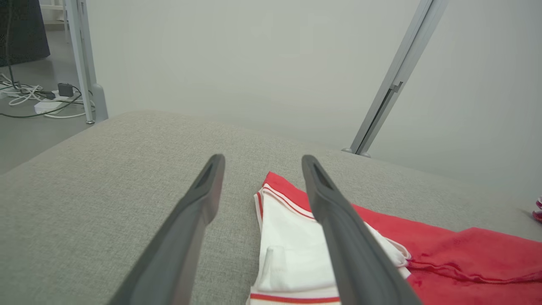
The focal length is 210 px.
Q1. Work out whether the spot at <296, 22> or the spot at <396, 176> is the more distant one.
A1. spot at <296, 22>

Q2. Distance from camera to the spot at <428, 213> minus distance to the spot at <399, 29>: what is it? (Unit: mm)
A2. -260

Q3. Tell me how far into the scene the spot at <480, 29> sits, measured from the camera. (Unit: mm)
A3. 537

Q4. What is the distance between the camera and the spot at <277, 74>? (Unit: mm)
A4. 669

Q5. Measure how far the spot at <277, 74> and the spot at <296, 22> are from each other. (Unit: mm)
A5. 157

